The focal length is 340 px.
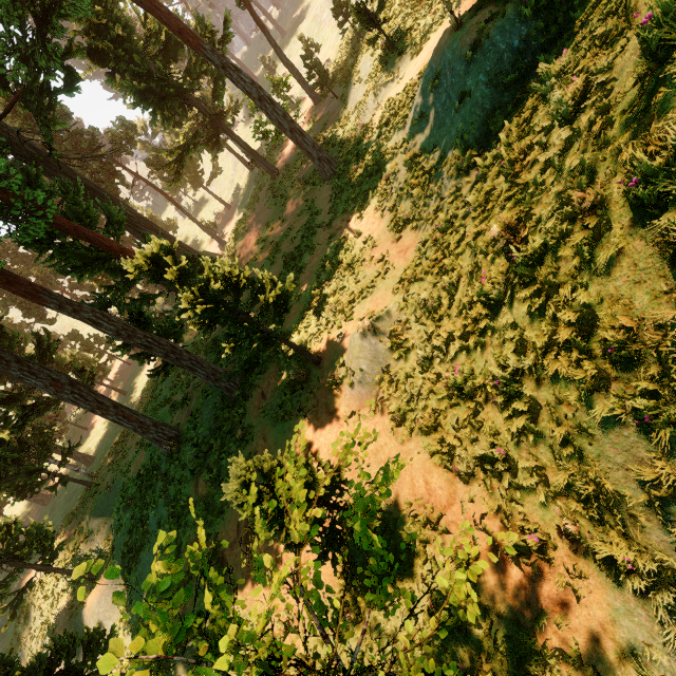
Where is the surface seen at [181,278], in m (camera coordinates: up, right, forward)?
(1.57, -4.11, 8.87)

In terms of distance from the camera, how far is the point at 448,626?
544 centimetres

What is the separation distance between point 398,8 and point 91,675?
30063 millimetres

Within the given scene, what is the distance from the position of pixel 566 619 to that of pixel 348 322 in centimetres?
850

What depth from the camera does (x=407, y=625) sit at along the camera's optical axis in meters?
3.37

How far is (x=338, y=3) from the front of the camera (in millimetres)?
24703

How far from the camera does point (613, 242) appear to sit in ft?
11.9

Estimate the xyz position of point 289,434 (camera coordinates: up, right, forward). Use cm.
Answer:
(-308, -153, 1079)

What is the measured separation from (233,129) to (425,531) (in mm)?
80774

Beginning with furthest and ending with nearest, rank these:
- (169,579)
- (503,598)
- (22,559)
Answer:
(22,559), (503,598), (169,579)

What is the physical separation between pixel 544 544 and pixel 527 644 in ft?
4.37

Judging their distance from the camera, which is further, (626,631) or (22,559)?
(22,559)

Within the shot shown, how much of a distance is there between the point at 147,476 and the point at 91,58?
83.0 ft

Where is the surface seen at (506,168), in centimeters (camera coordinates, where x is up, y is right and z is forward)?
(313, 311, 624)

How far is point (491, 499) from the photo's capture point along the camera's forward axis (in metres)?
5.88

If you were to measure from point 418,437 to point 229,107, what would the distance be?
143ft

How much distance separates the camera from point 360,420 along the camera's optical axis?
913 cm

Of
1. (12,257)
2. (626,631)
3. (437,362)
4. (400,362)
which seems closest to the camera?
(626,631)

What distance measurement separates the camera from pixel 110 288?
59.8ft

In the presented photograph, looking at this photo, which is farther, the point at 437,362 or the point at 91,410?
the point at 91,410

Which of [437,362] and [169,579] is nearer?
[169,579]

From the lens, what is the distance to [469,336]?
7004 millimetres

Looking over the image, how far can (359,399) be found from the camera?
30.5 ft
